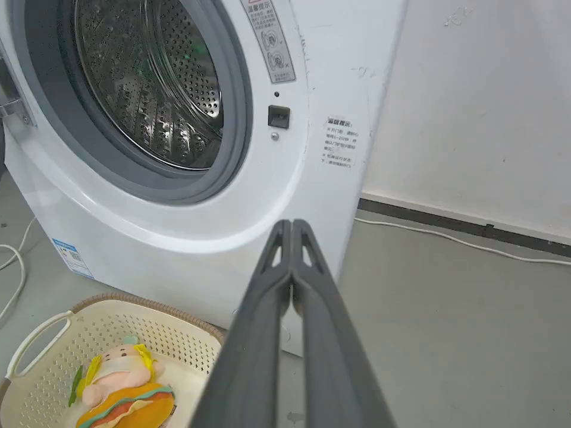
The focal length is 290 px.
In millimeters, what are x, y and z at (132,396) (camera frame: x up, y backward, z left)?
(-280, -439, 236)

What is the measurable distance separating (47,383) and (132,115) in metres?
0.450

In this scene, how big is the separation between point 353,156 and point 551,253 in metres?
0.868

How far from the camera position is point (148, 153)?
1.687 feet

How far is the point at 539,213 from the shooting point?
2.474ft

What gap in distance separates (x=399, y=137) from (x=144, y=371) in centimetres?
77.1

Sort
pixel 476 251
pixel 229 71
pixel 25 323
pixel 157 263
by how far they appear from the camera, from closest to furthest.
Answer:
1. pixel 229 71
2. pixel 157 263
3. pixel 25 323
4. pixel 476 251

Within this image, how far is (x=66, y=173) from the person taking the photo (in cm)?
48.4

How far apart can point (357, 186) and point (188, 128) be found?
0.996 ft

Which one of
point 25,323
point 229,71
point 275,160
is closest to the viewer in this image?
point 229,71

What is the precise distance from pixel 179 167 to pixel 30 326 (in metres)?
0.498

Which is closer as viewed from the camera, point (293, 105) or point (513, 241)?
point (293, 105)

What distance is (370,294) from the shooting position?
0.699 metres

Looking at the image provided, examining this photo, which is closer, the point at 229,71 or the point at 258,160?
the point at 229,71

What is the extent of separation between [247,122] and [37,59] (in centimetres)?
31.0

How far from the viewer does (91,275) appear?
653mm

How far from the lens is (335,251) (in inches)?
13.96

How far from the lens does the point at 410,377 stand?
0.559 meters

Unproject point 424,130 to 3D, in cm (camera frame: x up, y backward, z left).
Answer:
(21.6, -74.1, -35.6)

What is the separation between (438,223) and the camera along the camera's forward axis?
86.3cm

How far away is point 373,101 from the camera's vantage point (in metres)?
0.242

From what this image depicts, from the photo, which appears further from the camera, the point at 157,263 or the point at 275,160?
the point at 157,263

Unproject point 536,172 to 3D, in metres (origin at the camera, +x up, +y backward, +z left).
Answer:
(0.103, -0.703, -0.620)
